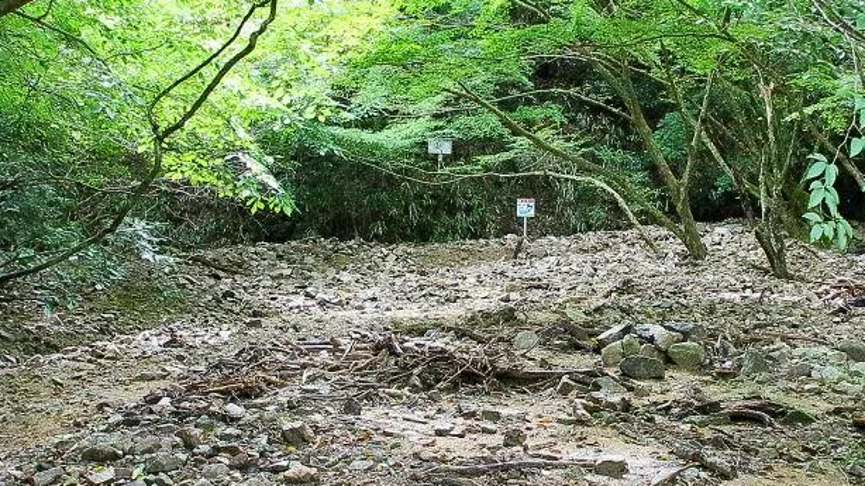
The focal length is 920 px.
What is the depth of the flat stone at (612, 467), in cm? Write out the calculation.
Edge pixels: (592, 467), (629, 470)
Real size ≈ 18.4 cm
Apparent size = √((629 − 592)² + (470 − 467)²) = 37 px
Depth = focal length × real size ÷ apparent size = 920 × 18.4 ÷ 37 = 457.5 cm
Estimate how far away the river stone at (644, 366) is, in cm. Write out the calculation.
Edge pixels: (618, 367), (665, 367)
Real size ≈ 34.2 cm
Apparent size = 665 − 618 = 47 px
Depth = focal length × real size ÷ apparent size = 920 × 34.2 ÷ 47 = 669.4 cm
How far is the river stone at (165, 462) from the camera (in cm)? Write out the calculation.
Edge pixels: (145, 463), (186, 460)
Real size ≈ 22.6 cm
Apparent size = √((186 − 145)² + (463 − 460)²) = 41 px
Depth = focal length × real size ÷ apparent size = 920 × 22.6 ÷ 41 = 507.1 cm
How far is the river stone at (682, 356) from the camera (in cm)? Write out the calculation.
Edge pixels: (664, 355), (705, 355)
Real size ≈ 31.2 cm
Apparent size = 705 − 664 = 41 px
Depth = focal length × real size ÷ apparent size = 920 × 31.2 ÷ 41 = 700.1 cm
